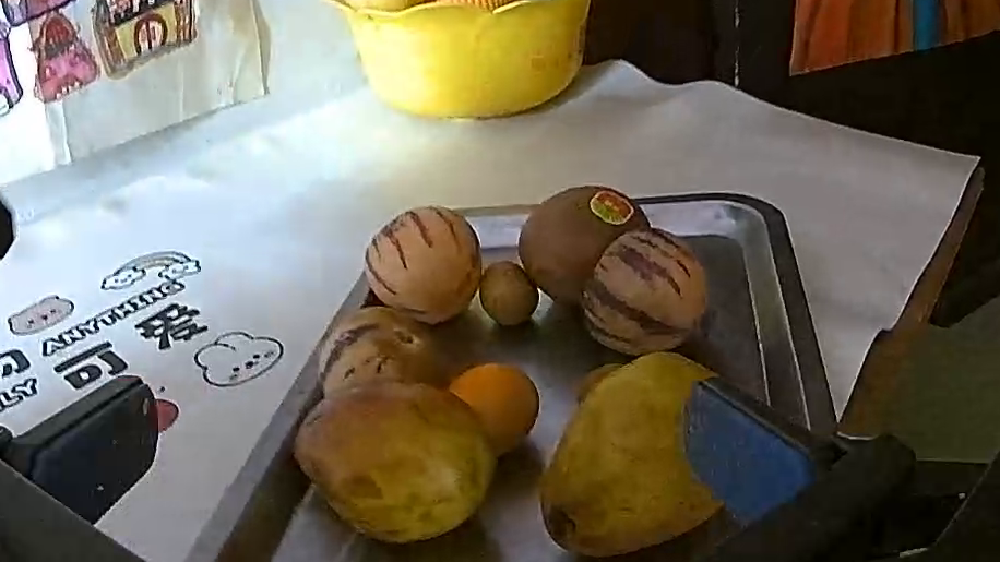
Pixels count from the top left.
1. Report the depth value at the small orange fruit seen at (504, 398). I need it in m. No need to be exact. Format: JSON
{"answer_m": 0.27}
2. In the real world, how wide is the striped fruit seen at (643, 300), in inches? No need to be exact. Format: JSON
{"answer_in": 2}
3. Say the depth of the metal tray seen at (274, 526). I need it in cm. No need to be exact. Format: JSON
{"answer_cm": 26}
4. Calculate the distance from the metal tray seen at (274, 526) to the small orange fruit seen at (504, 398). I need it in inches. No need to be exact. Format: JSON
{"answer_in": 4}
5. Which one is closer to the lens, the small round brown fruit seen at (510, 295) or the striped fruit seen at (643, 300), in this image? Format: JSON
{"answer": "striped fruit"}
